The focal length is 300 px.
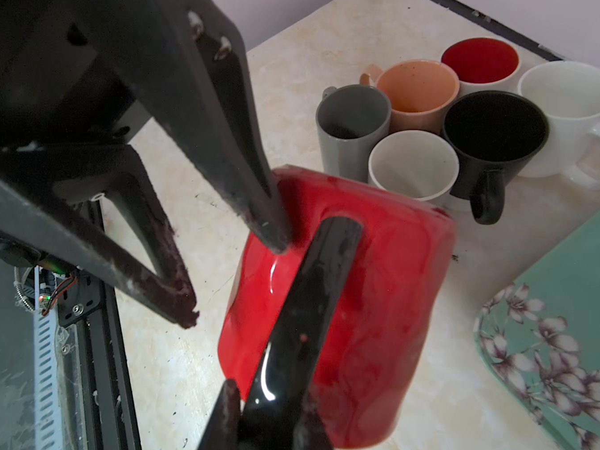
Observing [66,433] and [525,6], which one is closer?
[66,433]

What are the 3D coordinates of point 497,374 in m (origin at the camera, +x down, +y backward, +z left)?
(0.131, -0.307, -0.181)

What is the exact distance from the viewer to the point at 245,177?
8.3 cm

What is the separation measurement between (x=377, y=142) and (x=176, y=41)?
0.956 ft

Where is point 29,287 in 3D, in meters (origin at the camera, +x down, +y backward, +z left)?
(0.093, -0.427, 0.433)

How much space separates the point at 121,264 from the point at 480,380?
0.341m

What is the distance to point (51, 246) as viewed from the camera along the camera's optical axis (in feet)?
0.272

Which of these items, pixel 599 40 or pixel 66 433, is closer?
pixel 66 433

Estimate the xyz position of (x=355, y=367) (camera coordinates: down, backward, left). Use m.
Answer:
(0.044, -0.102, -0.017)

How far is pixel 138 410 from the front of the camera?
0.334 meters

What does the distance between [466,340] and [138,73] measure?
1.185ft

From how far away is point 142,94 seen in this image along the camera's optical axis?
69 millimetres

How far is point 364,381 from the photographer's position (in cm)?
10.3

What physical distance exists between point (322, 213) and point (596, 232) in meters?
0.392

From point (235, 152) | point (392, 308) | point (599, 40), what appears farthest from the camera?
point (599, 40)

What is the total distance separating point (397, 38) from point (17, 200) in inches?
24.29

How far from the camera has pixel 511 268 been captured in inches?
13.88

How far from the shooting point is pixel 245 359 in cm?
11.0

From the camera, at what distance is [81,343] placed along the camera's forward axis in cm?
37.9

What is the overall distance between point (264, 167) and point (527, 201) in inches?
15.48

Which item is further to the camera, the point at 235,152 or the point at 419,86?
the point at 419,86

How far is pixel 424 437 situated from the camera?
0.296 metres

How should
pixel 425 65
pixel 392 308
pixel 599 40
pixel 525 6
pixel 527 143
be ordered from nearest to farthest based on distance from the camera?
pixel 392 308, pixel 527 143, pixel 425 65, pixel 599 40, pixel 525 6
